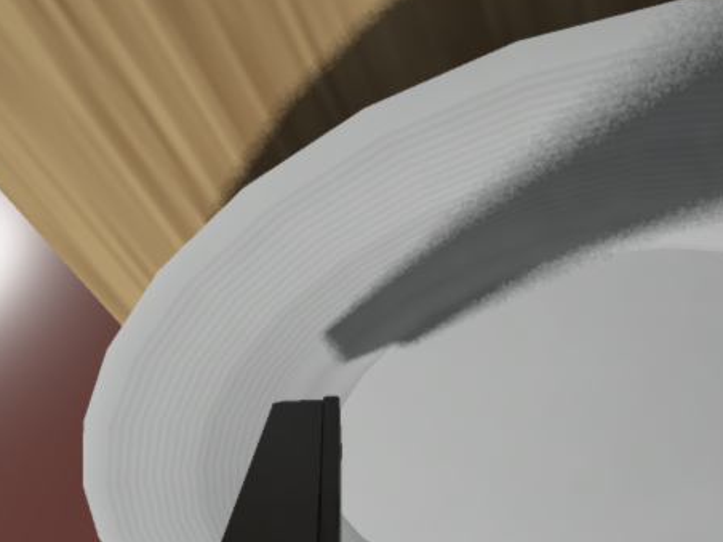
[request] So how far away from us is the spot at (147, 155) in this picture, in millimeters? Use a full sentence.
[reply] The estimated depth of the spot at (147, 155) from the camera is 84 mm.
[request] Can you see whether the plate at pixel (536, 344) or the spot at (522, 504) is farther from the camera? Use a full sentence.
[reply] Of the two, the plate at pixel (536, 344) and the spot at (522, 504), the farther is the spot at (522, 504).
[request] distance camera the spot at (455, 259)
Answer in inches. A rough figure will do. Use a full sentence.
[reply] The distance from the camera to the spot at (455, 259) is 3 in.
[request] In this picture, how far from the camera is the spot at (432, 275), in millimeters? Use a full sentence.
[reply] Relative to the camera, the spot at (432, 275) sits at a depth of 87 mm.
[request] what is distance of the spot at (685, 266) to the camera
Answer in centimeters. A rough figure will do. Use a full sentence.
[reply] The spot at (685, 266) has a depth from the camera of 9 cm.
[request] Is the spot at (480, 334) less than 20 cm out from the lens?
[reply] Yes.
